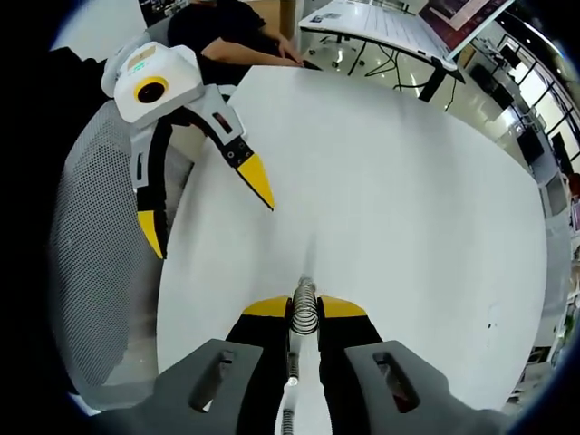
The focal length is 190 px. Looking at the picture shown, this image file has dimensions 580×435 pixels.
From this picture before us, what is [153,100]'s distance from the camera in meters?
0.089

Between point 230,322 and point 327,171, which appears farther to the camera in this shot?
point 327,171

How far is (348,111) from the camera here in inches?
11.66

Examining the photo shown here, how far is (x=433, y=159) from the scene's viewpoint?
0.903ft

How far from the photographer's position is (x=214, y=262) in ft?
0.711

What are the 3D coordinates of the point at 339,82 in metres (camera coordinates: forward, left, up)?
(0.323, -0.086, 0.272)

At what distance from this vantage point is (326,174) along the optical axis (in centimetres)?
25.6

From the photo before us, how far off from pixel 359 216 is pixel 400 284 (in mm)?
107

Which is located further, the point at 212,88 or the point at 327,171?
the point at 327,171

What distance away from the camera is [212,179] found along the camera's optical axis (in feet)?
0.820

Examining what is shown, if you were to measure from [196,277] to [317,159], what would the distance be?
229 millimetres

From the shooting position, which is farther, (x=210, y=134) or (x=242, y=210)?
(x=242, y=210)

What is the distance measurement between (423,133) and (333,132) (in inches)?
7.58

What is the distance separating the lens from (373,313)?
20.3 cm

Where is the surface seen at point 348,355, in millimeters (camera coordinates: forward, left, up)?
(51, -17, -48)

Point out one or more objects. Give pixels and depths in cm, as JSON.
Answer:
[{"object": "spring", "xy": [305, 304], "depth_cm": 11.2}]

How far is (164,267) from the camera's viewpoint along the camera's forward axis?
21.1 cm

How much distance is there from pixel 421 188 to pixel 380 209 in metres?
0.093
